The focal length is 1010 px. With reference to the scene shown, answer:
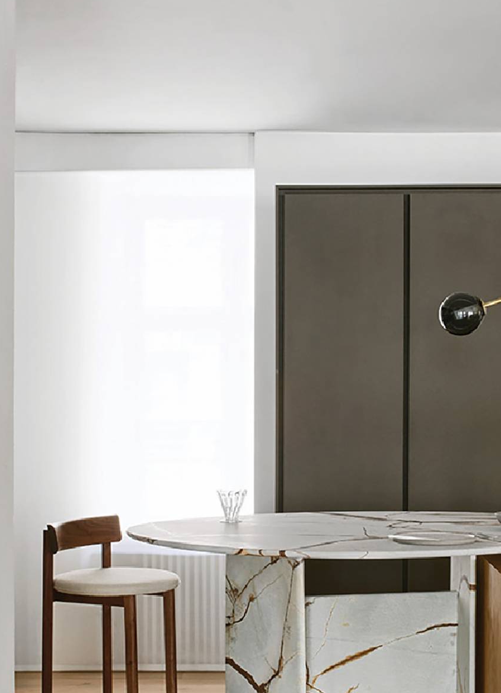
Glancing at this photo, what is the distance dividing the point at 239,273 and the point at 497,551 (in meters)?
2.82

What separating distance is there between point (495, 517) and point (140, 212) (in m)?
2.69

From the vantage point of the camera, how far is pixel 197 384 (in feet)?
16.9

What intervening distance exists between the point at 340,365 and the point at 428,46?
140 cm

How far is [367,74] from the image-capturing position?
3710 mm

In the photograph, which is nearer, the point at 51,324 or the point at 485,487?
the point at 485,487

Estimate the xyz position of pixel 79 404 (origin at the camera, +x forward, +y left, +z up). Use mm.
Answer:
(5072, 845, -293)

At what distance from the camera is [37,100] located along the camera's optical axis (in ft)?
14.0

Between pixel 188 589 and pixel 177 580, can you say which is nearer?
pixel 177 580

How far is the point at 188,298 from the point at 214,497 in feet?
3.32

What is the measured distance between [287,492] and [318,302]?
2.68 feet

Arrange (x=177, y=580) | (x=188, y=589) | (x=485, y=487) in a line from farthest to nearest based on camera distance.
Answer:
(x=188, y=589)
(x=485, y=487)
(x=177, y=580)

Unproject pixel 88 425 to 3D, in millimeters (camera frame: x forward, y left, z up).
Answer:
(5068, 805, -396)

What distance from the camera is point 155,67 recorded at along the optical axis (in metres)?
3.74

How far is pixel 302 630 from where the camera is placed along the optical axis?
264 cm

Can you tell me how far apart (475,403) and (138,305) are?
1.83 meters

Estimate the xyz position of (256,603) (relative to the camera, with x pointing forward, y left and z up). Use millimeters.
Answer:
(2827, -16, -727)

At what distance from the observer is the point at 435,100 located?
404 centimetres

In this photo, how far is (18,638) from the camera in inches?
193

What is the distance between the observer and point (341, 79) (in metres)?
3.78

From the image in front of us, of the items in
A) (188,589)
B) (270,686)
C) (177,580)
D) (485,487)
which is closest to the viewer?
(270,686)

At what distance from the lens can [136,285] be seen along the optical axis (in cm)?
514

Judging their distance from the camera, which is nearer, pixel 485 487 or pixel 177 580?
pixel 177 580
